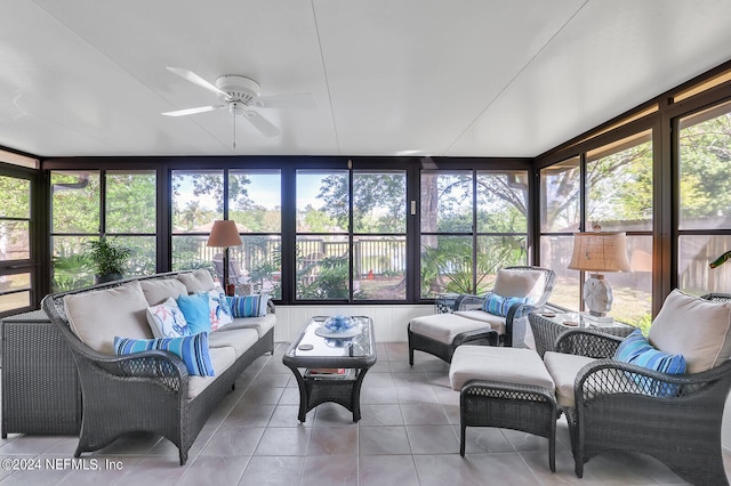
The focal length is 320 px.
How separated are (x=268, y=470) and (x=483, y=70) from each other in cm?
286

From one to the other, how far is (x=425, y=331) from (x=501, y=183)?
2499 millimetres

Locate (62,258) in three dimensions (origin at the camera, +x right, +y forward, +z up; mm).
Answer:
(-4072, 4340, -207)

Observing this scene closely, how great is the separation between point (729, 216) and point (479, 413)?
2.15 metres

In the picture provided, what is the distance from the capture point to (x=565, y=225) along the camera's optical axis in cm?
388

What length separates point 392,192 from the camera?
452 cm

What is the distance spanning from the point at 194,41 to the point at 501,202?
398 centimetres

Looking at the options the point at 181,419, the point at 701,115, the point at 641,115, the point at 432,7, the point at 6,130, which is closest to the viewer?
the point at 432,7

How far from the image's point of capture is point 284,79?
2.26 metres

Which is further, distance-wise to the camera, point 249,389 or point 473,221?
point 473,221

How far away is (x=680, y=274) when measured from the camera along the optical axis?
2480mm

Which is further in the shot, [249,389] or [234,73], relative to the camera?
[249,389]

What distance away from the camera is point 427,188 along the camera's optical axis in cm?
452

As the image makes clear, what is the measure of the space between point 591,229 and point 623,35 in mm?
2206

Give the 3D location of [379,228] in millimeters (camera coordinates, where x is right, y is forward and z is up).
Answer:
(199, 4500, 199)

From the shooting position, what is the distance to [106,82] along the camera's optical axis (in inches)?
91.7

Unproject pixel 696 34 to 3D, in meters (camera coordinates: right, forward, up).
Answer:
(1.84, 1.80, 1.16)

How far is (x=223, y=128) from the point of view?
328 cm

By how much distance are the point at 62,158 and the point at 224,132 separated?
276cm

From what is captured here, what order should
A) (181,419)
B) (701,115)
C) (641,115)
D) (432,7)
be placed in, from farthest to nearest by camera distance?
1. (641,115)
2. (701,115)
3. (181,419)
4. (432,7)

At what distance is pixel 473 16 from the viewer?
5.42 ft

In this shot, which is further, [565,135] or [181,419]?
[565,135]

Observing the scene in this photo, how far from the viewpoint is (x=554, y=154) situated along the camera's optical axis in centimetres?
402
